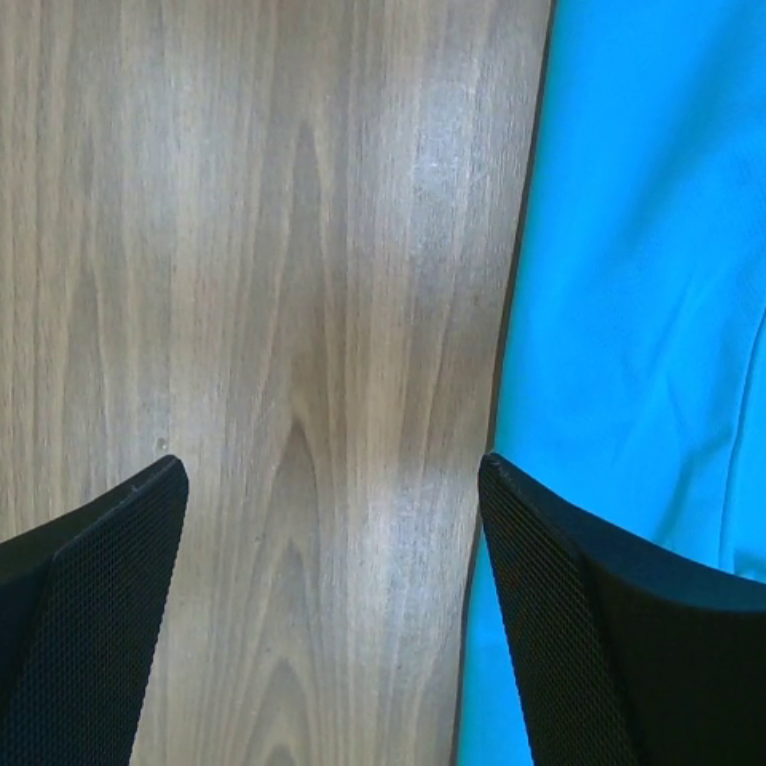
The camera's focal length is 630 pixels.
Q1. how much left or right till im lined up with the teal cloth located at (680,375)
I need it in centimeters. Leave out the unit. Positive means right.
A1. +11.7

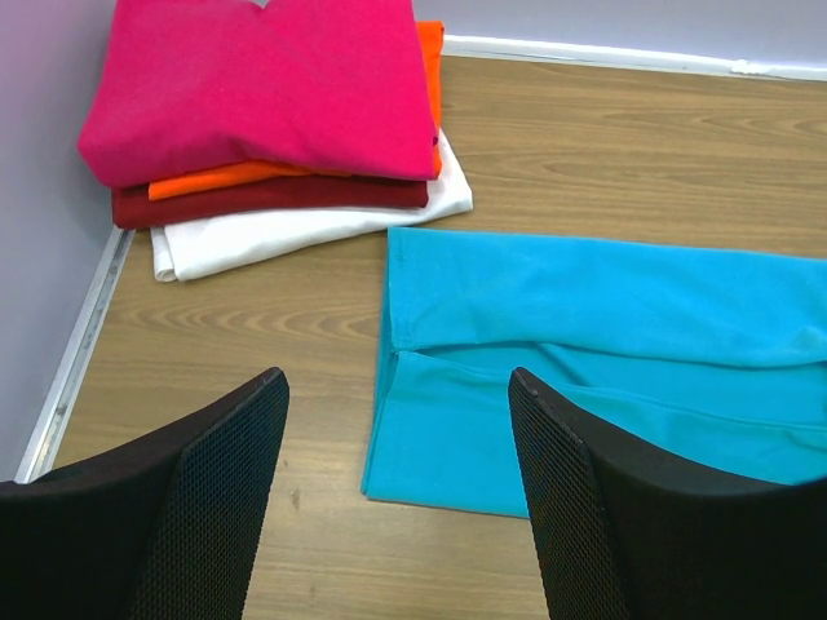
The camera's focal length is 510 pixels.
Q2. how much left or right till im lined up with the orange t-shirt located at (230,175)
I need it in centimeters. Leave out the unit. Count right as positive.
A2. -13.2

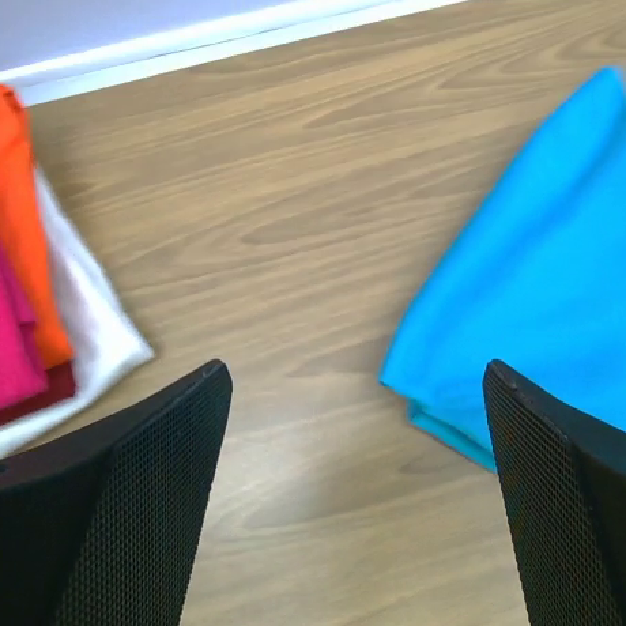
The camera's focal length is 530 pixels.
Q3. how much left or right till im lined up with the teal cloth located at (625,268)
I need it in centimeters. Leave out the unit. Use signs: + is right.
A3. +16.2

